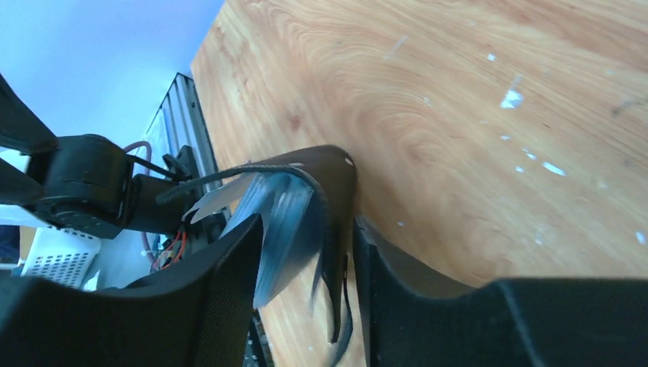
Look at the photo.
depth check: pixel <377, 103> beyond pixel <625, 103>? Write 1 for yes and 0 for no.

1

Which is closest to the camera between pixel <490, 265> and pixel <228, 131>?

pixel <490, 265>

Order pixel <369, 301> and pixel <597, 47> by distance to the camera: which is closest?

pixel <369, 301>

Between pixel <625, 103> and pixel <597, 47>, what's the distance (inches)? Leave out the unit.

1.2

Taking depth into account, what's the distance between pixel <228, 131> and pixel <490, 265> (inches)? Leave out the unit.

12.3

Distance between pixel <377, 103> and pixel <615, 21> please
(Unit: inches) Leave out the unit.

4.8

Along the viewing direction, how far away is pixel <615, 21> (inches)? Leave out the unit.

5.5

